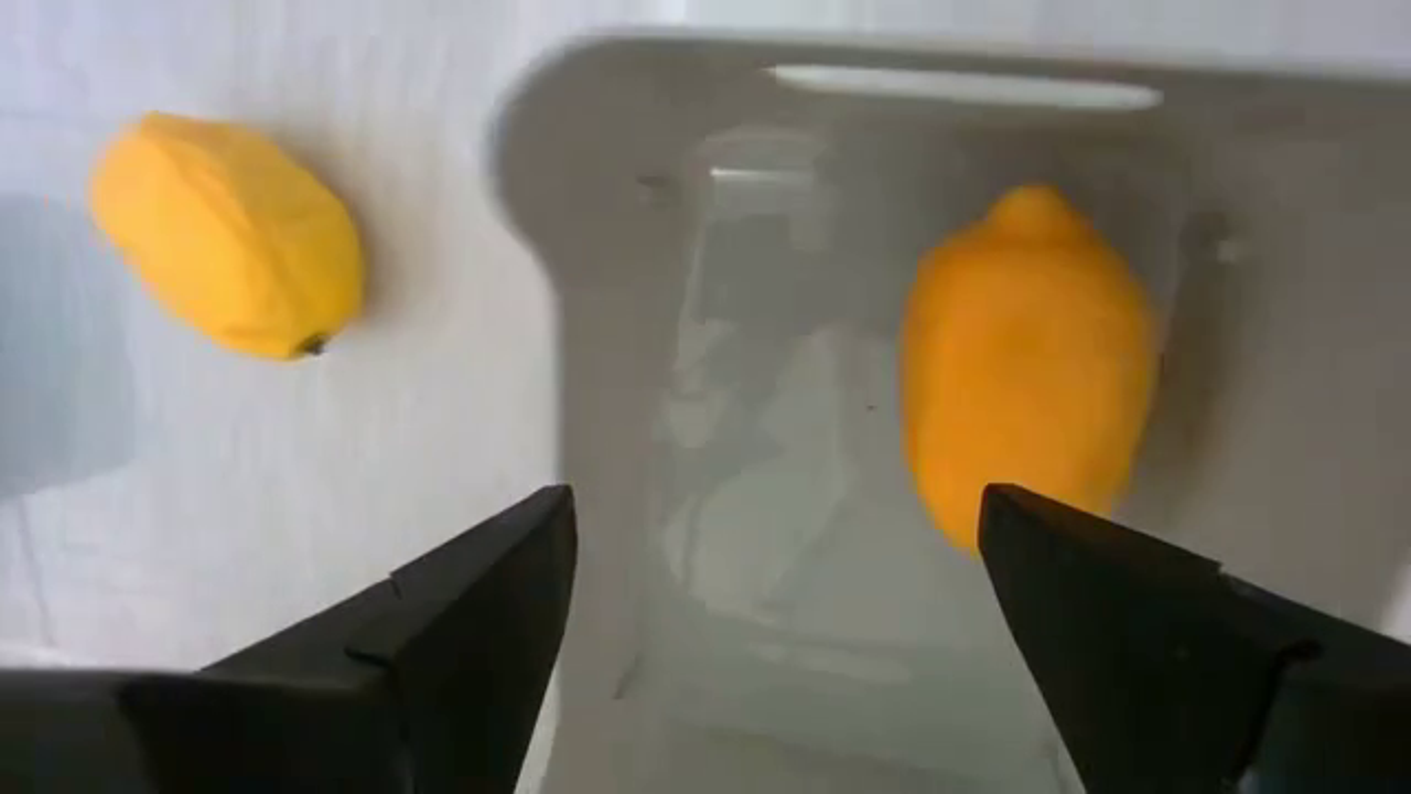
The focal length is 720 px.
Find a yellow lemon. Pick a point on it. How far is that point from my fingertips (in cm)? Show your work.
Where the fingertips would meet: at (777, 529), depth ≈ 11.0 cm
Yellow lemon: at (232, 232), depth ≈ 16.8 cm
Forward = object depth − fingertip depth = 16.8 − 11.0 = 5.8 cm
Right of the fingertips ≈ -12.4 cm
Down from the fingertips ≈ -6.0 cm
Total distance = √(forward² + right² + down²) = √(5.8² + (-12.4)² + (-6.0)²) = 14.9 cm
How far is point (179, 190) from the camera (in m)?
0.165
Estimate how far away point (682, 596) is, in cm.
21.4
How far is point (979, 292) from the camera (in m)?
0.134
